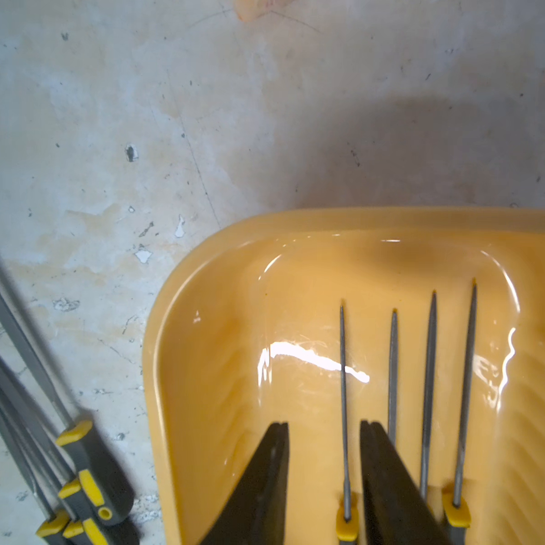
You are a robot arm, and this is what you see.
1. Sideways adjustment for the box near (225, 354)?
left: 4.3 cm
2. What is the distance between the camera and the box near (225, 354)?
14.6 cm
